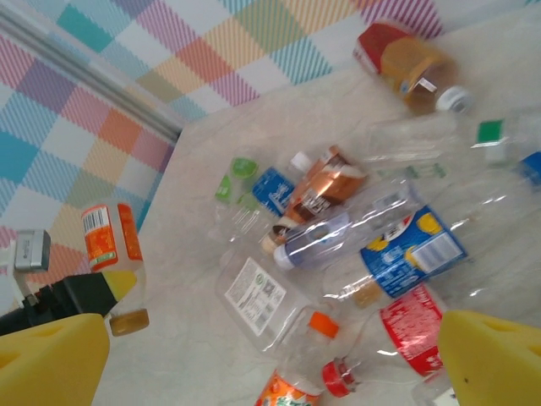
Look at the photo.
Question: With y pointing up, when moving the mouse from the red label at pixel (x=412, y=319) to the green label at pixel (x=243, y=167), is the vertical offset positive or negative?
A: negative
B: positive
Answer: B

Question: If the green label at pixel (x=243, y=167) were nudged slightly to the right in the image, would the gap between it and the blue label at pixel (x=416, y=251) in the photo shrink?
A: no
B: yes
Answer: B

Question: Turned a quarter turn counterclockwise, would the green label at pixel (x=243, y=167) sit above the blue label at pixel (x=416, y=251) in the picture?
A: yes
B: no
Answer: B

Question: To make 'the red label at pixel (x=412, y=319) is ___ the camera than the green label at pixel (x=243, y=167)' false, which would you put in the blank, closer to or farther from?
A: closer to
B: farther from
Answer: B

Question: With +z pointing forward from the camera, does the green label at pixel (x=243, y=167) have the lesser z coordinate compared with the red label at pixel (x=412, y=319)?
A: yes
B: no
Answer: B

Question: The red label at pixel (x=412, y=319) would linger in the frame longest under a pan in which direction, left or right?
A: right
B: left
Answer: A

